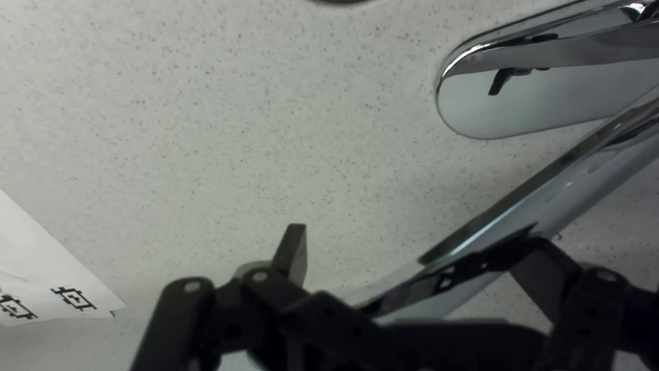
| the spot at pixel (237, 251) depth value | 12.7in |
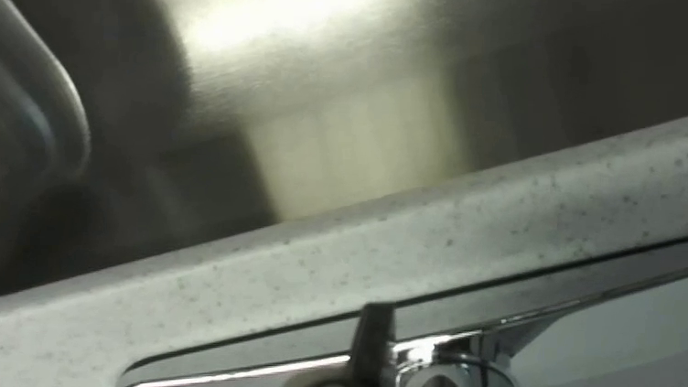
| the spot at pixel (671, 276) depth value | 7.4in |
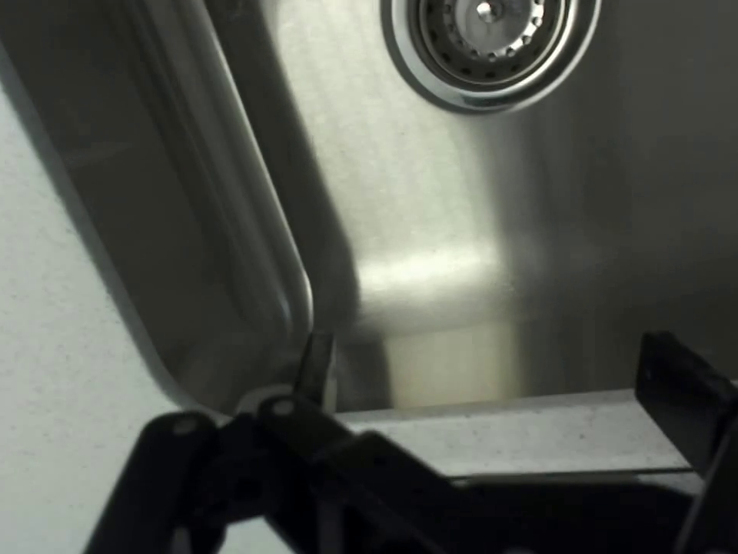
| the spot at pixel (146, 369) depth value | 11.5in |
